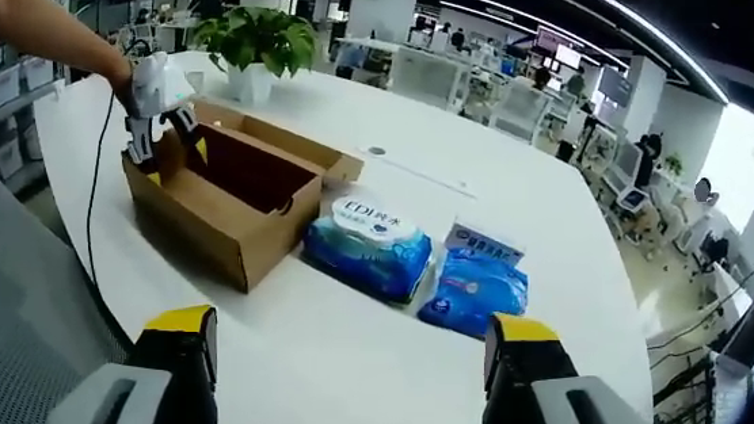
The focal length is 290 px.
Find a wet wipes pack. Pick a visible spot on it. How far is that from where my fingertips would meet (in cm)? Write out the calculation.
Where the fingertips would meet: at (375, 297), depth ≈ 12.8 cm
Wet wipes pack: at (366, 245), depth ≈ 31.8 cm
Forward = object depth - fingertip depth = 31.8 - 12.8 = 19.0 cm
Right of the fingertips ≈ 0.6 cm
Down from the fingertips ≈ 1.8 cm
Total distance = √(forward² + right² + down²) = √(19.0² + 0.6² + 1.8²) = 19.1 cm
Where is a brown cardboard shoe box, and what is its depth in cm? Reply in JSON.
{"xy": [243, 206], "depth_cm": 41.9}
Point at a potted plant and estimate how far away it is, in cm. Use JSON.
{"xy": [263, 44], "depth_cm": 70.1}
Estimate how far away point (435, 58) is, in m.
1.80
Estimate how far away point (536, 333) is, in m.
0.08
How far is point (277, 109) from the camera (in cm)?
79.8
